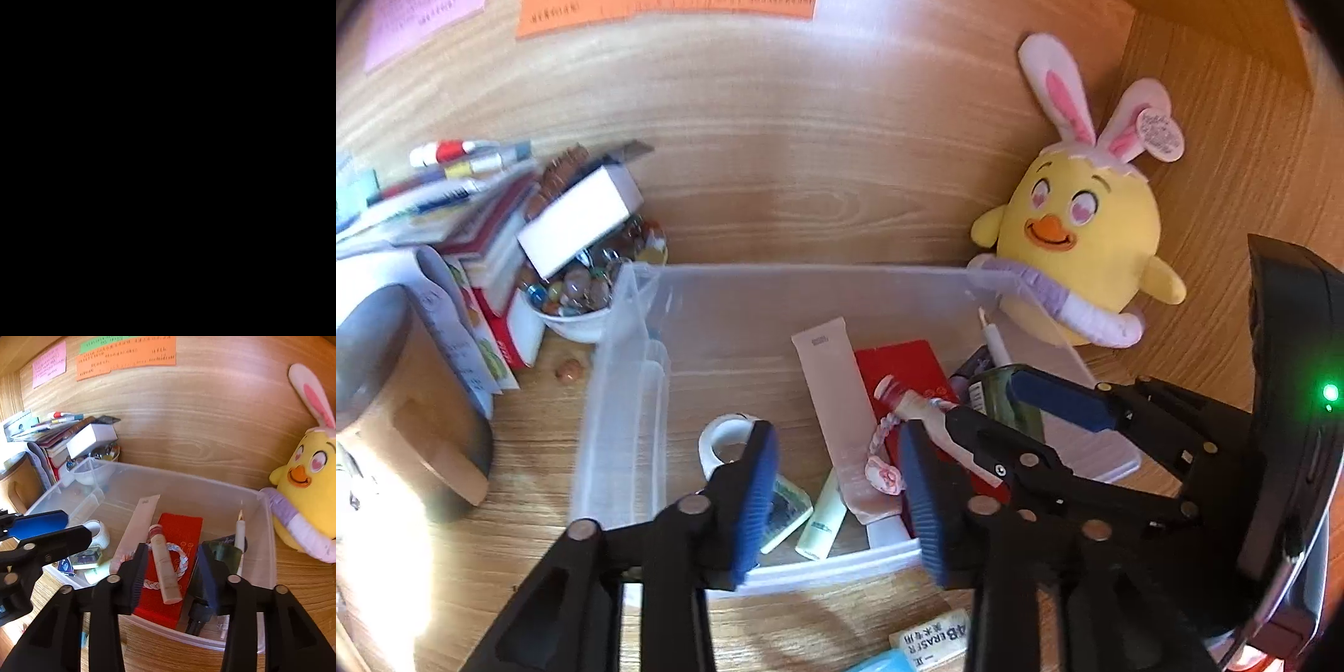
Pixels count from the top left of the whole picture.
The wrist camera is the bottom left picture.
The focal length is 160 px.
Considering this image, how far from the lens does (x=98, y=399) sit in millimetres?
253

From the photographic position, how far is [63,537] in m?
0.09

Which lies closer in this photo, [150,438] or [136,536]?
[136,536]

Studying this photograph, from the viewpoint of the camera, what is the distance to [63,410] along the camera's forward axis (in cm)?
28.1

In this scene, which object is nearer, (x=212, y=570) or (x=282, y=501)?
(x=212, y=570)

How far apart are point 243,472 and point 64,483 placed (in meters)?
0.30

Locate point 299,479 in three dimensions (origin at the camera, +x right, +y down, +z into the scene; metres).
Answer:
(0.159, -0.031, 0.149)

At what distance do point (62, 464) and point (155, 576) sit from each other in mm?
279

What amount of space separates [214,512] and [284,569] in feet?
0.43

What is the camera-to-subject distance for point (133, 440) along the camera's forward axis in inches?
11.74

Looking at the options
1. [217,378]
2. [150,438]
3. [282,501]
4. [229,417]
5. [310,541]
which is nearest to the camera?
[310,541]

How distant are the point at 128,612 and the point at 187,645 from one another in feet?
0.35

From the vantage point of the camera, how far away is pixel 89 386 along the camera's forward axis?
0.769ft

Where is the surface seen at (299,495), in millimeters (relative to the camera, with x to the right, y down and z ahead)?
(152, -11, 143)

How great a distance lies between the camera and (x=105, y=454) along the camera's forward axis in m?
0.27

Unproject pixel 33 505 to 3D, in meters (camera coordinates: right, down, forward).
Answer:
(-0.163, 0.000, 0.148)

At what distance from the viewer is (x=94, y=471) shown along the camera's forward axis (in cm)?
23.5

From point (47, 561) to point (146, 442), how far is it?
272mm

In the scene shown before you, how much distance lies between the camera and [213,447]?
0.27 meters

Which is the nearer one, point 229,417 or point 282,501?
point 282,501

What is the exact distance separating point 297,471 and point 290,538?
86 mm

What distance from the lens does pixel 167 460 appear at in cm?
30.7

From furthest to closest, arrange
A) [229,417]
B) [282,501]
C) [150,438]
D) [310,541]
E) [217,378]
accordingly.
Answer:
[150,438] > [229,417] > [217,378] > [282,501] > [310,541]
